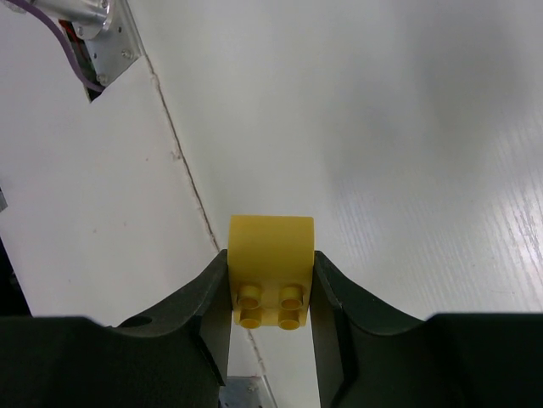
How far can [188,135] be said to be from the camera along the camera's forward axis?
0.380 meters

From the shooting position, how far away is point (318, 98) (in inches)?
11.59

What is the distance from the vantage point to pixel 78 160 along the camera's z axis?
1.636ft

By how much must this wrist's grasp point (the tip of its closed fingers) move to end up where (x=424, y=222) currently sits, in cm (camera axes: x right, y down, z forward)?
(12.3, -1.0, 12.3)

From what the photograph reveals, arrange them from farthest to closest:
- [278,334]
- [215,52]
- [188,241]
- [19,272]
[19,272]
[188,241]
[278,334]
[215,52]

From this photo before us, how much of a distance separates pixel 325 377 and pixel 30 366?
89 millimetres

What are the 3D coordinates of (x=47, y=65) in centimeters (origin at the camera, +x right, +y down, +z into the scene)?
(-34.0, -21.0, 48.8)

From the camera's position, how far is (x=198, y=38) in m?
0.345

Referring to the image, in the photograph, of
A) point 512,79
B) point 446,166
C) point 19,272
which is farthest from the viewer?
point 19,272

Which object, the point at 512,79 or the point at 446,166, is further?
the point at 446,166

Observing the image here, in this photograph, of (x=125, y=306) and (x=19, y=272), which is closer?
(x=125, y=306)

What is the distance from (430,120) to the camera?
0.832 feet

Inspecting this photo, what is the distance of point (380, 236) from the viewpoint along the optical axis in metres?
0.294

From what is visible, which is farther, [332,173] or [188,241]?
[188,241]

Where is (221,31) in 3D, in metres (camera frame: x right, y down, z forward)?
(-0.055, -0.175, 0.329)

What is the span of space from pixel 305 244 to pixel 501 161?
7.67 inches

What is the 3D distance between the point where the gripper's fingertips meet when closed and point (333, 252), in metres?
0.182

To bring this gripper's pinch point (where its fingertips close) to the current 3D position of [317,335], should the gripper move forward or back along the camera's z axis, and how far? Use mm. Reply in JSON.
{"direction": "back", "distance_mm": 33}

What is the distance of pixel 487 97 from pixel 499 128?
0.024 meters

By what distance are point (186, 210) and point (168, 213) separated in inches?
1.28

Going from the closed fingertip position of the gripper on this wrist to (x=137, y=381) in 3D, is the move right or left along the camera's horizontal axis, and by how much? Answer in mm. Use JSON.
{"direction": "left", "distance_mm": 18}

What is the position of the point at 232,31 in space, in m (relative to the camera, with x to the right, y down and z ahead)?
(-0.044, -0.172, 0.323)

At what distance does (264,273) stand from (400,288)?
212 mm

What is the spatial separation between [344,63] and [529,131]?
143 mm

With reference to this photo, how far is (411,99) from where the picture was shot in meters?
0.257

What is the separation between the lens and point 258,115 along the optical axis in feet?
1.079

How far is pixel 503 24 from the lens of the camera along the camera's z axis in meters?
0.219
